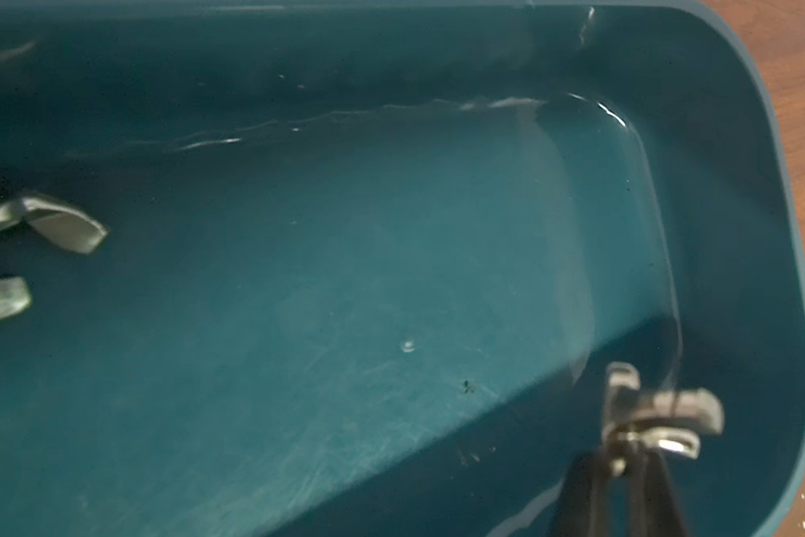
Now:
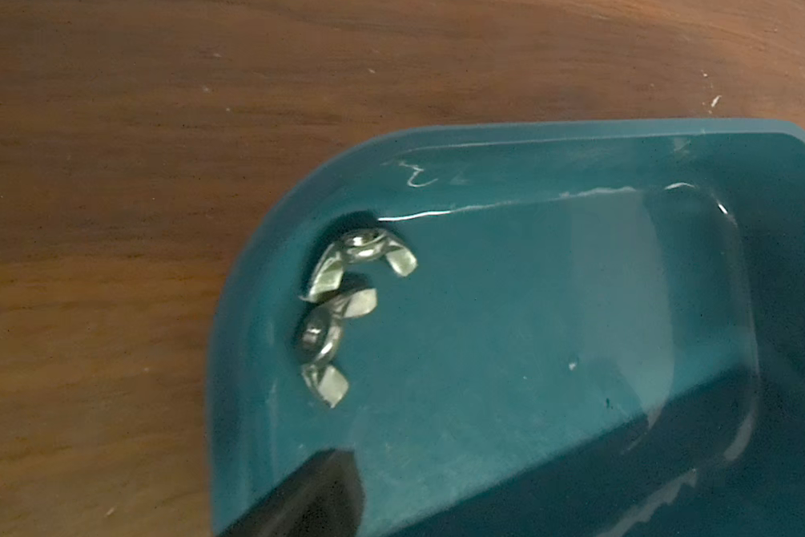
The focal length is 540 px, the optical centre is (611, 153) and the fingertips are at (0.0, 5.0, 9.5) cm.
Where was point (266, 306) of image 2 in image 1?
out of view
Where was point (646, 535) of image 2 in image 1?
out of view
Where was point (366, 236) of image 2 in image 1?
out of view
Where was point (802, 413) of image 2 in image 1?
[734, 365]
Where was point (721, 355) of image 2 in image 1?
[629, 304]
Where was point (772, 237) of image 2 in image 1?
[686, 155]
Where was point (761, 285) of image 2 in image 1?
[675, 215]
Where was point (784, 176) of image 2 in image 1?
[687, 73]
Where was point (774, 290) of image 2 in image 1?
[691, 220]
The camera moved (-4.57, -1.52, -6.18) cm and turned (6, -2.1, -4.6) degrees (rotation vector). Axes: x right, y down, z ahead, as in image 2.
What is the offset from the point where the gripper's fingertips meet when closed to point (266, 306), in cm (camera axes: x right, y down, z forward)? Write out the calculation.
Same point in image 1: out of view, so can't triangulate
Estimated depth ≈ 15.7 cm
Right of the camera ≈ -10.0 cm
Down from the camera ≈ 4.1 cm
Offset = (right, down, depth) - fingertips = (-10.0, 4.1, 15.7) - (0.0, 5.0, 9.5) = (-10.0, -0.9, 6.2) cm
Between the fingers? no
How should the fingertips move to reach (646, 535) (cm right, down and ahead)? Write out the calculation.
Same point in image 1: out of view, so can't triangulate
Estimated depth ≈ 22.7 cm
Right of the camera ≈ 1.5 cm
Down from the camera ≈ 14.9 cm
Offset = (right, down, depth) - fingertips = (1.5, 14.9, 22.7) - (0.0, 5.0, 9.5) = (1.5, 9.9, 13.2) cm
Between the fingers? no
